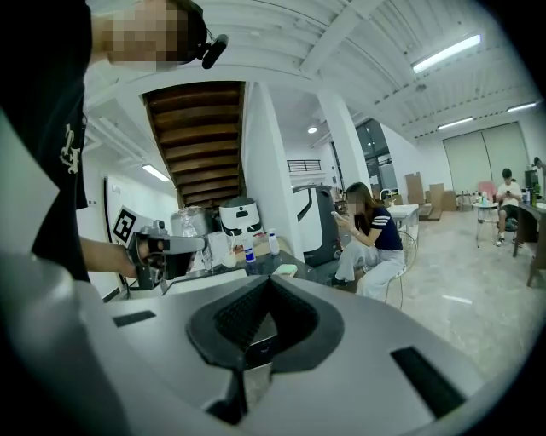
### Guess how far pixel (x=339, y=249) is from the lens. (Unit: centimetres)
about 162 centimetres

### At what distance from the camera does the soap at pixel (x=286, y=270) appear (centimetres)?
about 54 centimetres

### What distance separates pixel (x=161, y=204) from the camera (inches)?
about 133 inches

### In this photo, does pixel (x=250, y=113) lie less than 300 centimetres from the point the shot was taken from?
yes

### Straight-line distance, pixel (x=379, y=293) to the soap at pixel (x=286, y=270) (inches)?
about 34 inches

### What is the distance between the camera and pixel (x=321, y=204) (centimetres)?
about 158 centimetres

